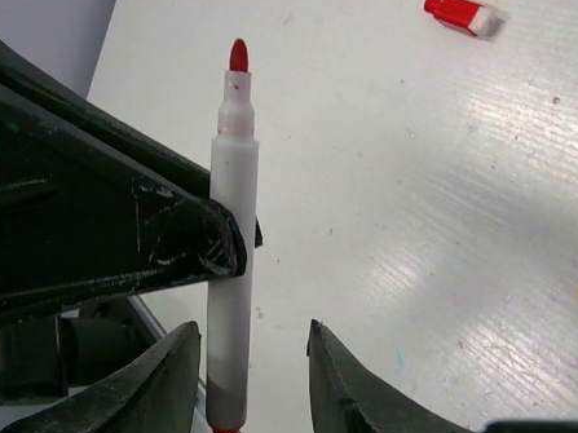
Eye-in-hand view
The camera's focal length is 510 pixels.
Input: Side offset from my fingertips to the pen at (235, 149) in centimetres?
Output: left: 0.1 centimeters
